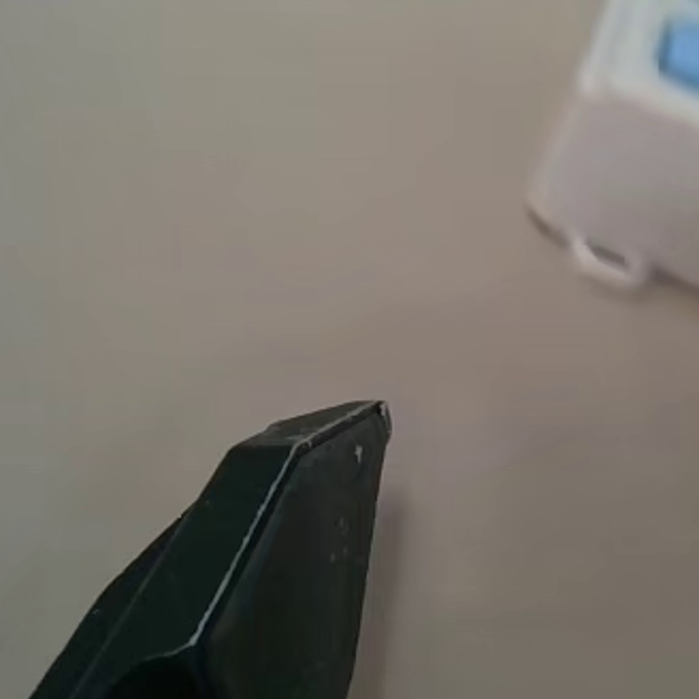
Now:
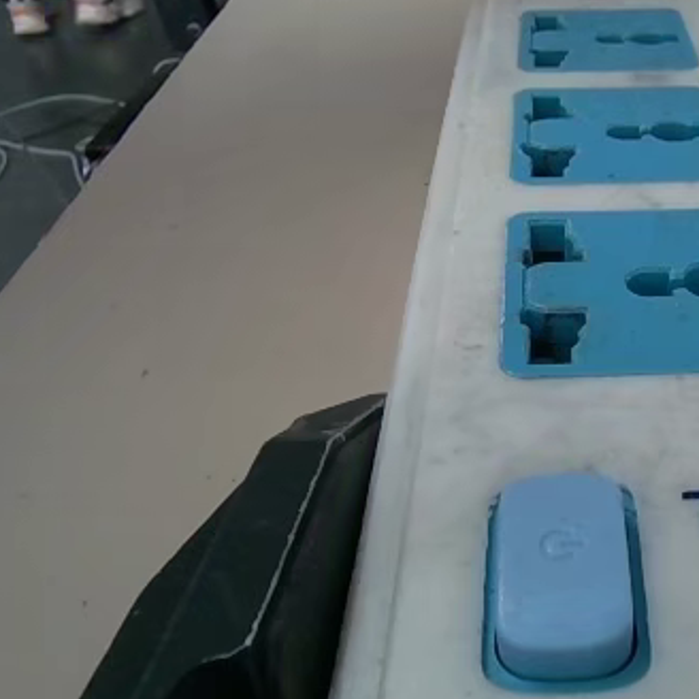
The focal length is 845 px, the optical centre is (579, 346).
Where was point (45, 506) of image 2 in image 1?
out of view
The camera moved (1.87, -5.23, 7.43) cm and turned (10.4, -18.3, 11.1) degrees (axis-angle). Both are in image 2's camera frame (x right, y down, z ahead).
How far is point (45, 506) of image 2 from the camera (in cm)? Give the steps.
In image 1: out of view, so can't triangulate
Depth by eye ≈ 12.3 cm
